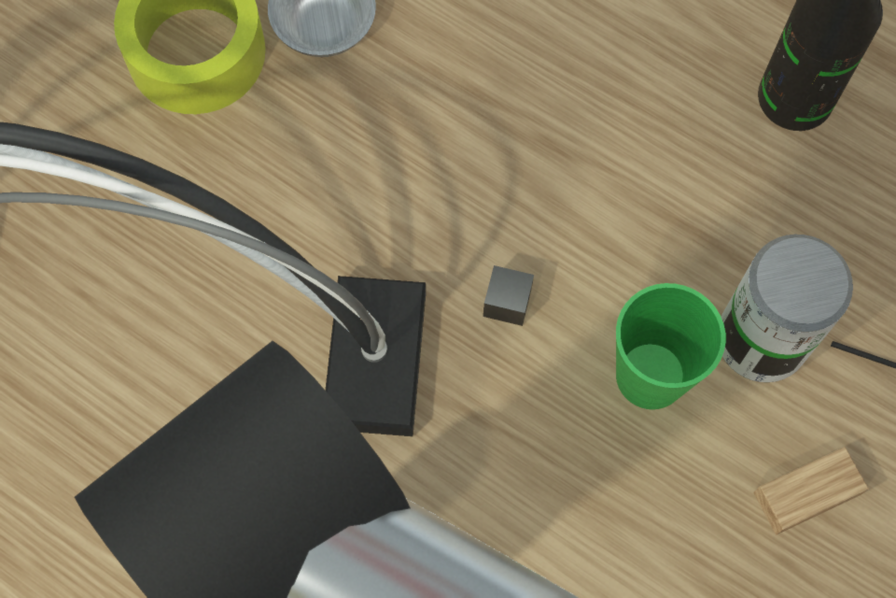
Q: Give me the range from the camera to the block located at <810, 491>.
A: 95.6 cm
Q: Which is at a greater distance from the camera, the spot at <96, 469> or the spot at <0, 163>?
A: The spot at <96, 469>
Q: Find the real distance, not the image one, between the cup located at <666, 344> and the cube located at <508, 295>.
A: 11.8 cm
Q: Need the farther of the spot at <333, 462> and the cup located at <666, 344> from the camera.
A: The cup located at <666, 344>
Q: Guess how far the cube located at <508, 295> is from the lens.
A: 99.4 cm
Q: Is the spot at <884, 306> less than 200 cm out from the lens?
A: Yes
Q: Estimate depth: the spot at <171, 352>.
A: 101.0 cm
Q: How far does the spot at <836, 489> lie from the point of view of this shot?
A: 95.7 cm
